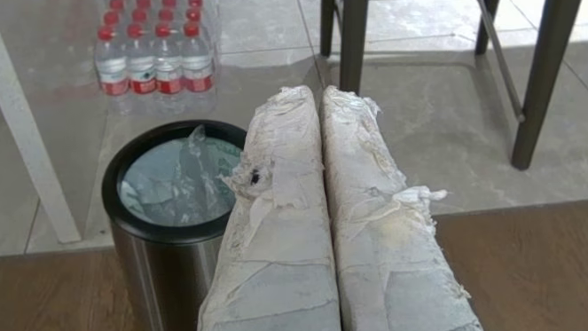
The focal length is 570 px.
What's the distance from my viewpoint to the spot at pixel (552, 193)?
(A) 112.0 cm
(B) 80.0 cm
(A) 112.0 cm
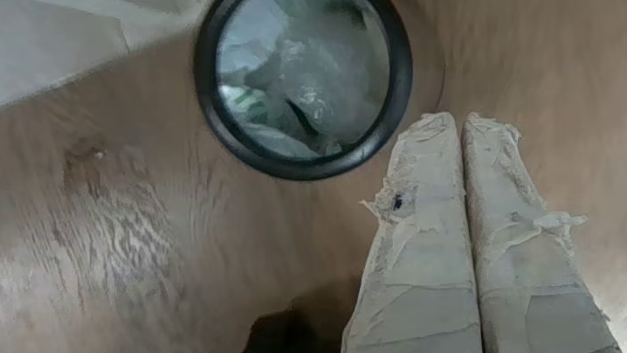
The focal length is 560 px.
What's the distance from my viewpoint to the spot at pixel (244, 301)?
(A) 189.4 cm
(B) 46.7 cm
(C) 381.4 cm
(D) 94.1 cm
(D) 94.1 cm
